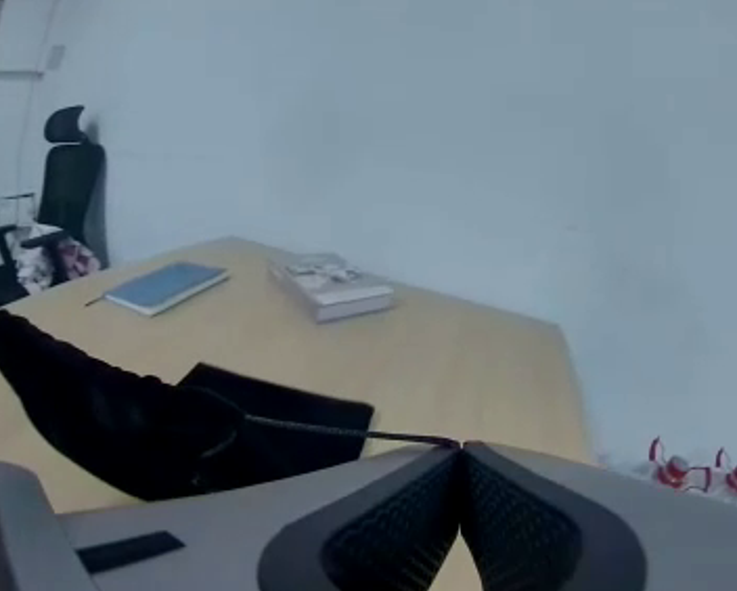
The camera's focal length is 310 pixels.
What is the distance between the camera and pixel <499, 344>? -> Its depth is about 54.9 centimeters.
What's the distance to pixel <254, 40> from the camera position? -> Roughly 80.0 centimeters from the viewpoint.
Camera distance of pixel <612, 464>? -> Roughly 69.4 centimeters from the viewpoint.
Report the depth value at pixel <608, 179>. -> Close to 51.4 centimeters.
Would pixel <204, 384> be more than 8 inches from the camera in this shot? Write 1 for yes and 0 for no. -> 1
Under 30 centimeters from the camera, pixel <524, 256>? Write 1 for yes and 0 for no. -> 0
